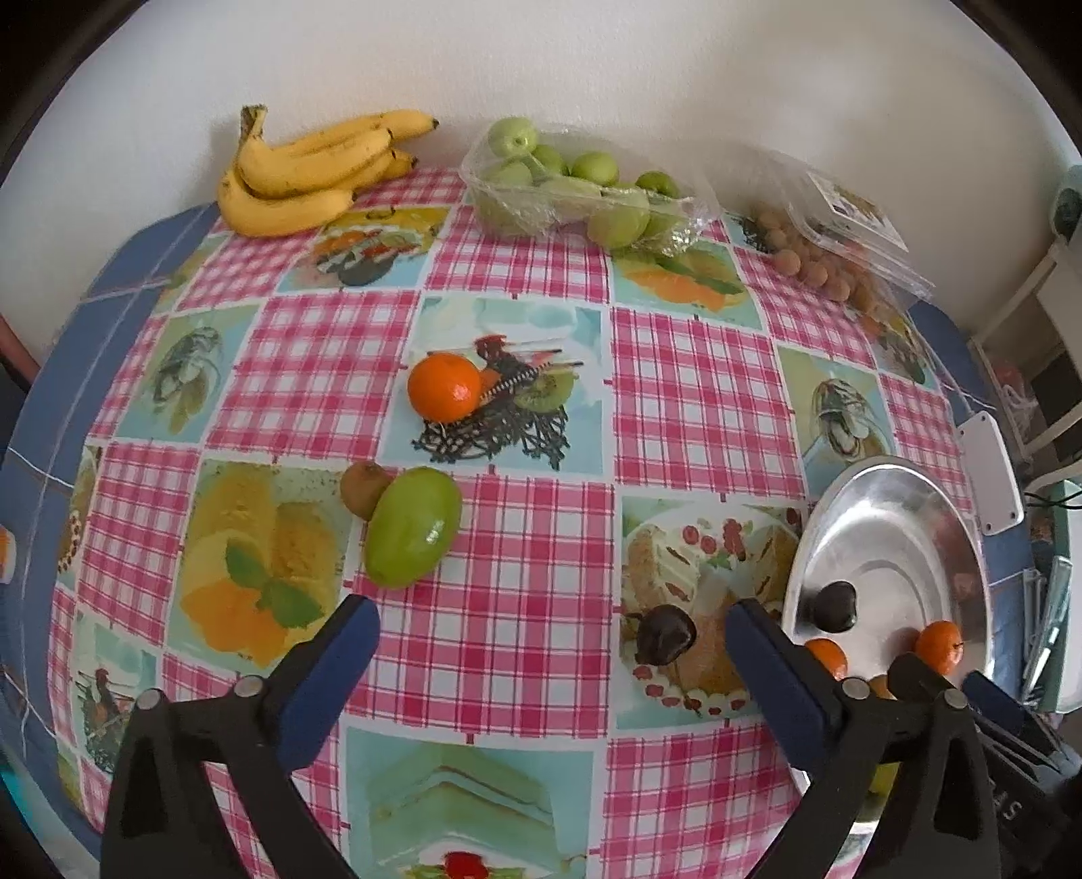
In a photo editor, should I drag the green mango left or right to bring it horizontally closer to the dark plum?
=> right
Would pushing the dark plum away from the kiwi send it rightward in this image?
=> yes
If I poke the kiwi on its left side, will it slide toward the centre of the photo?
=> yes
